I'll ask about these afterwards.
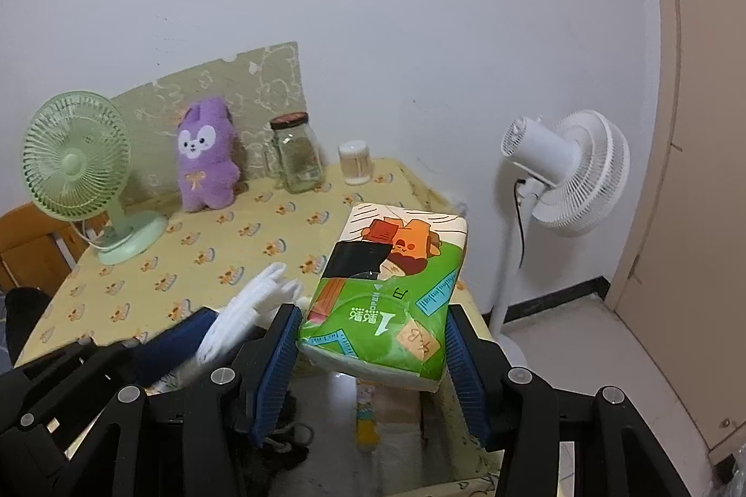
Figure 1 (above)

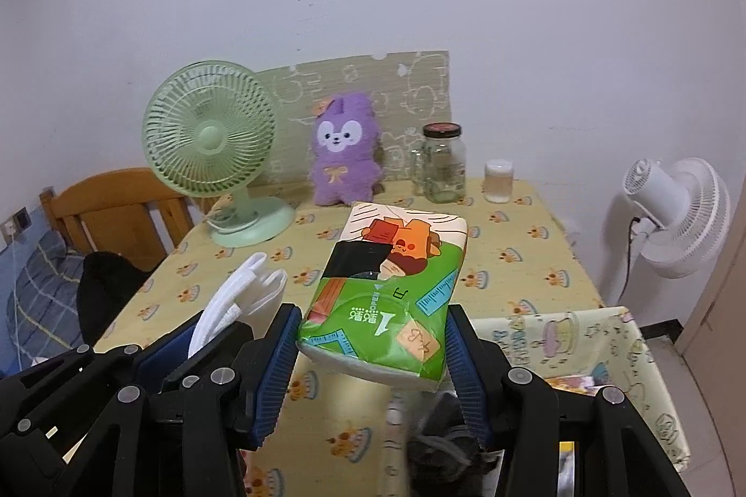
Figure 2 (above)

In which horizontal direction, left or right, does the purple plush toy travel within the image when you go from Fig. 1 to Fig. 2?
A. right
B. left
A
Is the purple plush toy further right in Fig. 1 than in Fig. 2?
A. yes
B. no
B
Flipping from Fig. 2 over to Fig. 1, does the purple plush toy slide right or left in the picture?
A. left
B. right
A
